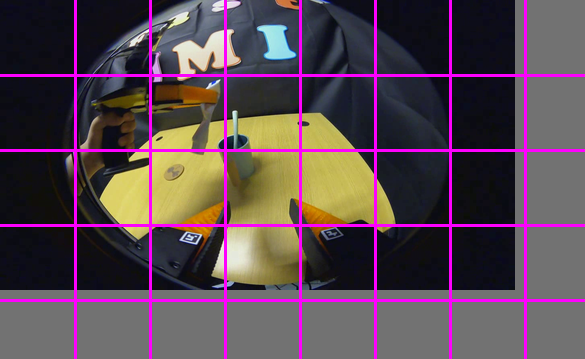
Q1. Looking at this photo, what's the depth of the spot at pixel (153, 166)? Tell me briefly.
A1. Roughly 15.6 in.

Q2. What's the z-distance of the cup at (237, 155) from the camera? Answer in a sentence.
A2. I'd say 10.5 in.

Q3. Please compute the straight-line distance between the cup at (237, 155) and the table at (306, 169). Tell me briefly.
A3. ~7.0 in

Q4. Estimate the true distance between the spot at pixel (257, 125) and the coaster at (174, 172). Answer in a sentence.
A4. My estimate is 16.0 in.

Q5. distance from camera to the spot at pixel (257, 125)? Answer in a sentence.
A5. It's 22.5 in away.

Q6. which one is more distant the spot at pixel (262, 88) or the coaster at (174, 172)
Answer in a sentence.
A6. I'd go with the spot at pixel (262, 88).

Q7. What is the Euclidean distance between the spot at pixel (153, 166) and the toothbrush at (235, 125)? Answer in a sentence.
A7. They're about 16.5 in apart.

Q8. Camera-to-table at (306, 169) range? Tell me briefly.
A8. 12.3 in from the camera.

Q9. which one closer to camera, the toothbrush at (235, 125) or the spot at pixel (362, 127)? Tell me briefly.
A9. The toothbrush at (235, 125), it seems.

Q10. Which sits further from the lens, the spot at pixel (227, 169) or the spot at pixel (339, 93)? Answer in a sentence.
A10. My answer is the spot at pixel (339, 93).

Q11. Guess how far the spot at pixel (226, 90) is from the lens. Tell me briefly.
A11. Somewhere near 22.5 in.

